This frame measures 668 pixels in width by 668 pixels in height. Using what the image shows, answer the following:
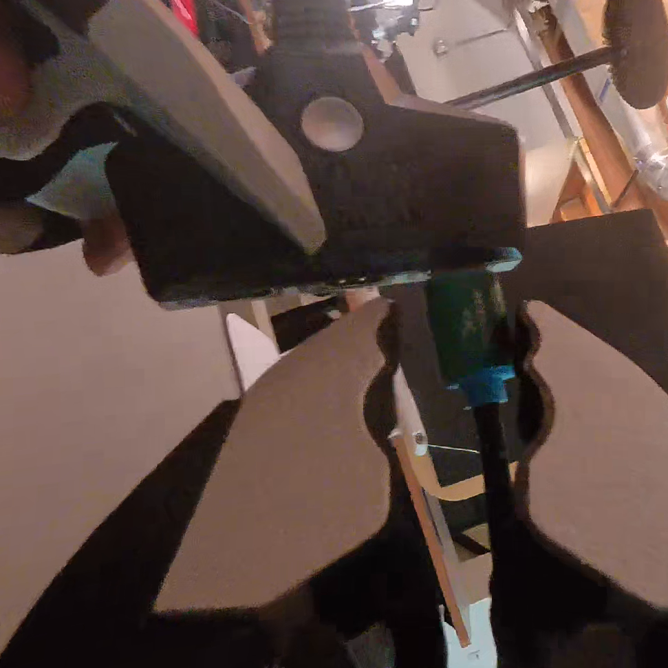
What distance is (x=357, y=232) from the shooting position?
5.18 inches

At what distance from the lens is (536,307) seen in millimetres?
115

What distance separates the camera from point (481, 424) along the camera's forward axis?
12.6 centimetres

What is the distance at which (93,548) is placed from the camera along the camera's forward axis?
0.08 metres

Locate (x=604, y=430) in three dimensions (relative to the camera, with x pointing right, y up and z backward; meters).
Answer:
(0.043, -0.015, -0.081)

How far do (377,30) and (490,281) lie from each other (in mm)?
954

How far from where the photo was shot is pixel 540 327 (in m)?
0.11

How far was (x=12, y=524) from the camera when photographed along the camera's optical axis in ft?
0.93

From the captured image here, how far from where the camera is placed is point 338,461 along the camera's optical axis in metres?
0.08

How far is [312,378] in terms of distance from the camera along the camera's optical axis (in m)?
0.10

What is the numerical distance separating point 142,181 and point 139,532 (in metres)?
0.08

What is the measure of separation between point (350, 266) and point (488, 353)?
1.49 inches

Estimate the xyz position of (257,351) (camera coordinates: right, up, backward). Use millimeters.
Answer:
(-83, -22, -718)
